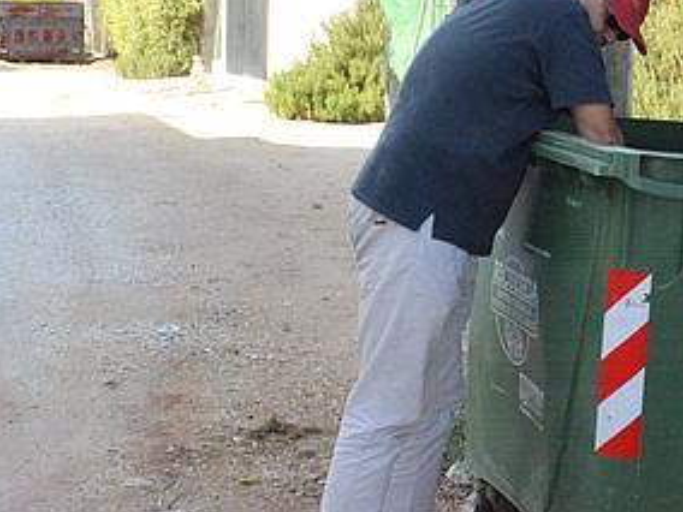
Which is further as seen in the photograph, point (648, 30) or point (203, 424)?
point (648, 30)

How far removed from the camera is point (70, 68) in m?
36.2

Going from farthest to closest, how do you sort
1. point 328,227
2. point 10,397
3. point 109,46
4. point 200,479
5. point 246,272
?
point 109,46
point 328,227
point 246,272
point 10,397
point 200,479

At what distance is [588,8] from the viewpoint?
13.1 ft

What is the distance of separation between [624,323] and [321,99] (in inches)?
641

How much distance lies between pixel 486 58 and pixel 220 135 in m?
14.7

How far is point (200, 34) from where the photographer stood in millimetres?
30205

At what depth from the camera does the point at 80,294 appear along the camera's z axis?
8.92 m

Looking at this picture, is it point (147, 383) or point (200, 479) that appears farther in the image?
point (147, 383)

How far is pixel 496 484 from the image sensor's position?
4491 millimetres

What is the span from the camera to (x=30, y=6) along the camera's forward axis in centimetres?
3847

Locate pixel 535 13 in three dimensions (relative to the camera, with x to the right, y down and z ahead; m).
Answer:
(0.45, -0.57, 3.84)

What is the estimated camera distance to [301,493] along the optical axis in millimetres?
5552

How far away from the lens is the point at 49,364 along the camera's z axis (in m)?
7.36

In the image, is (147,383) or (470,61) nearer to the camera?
(470,61)

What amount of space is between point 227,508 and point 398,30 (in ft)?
44.0

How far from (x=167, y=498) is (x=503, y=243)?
1.78 m

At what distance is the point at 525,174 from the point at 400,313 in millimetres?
464

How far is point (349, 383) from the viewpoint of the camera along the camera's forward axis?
6996 mm

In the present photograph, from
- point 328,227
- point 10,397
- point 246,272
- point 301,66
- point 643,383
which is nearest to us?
point 643,383

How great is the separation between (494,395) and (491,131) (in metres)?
0.89

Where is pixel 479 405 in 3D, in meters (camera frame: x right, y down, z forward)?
(0.39, 0.42, 4.66)

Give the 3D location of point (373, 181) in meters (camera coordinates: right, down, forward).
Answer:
(0.08, -0.18, 4.04)
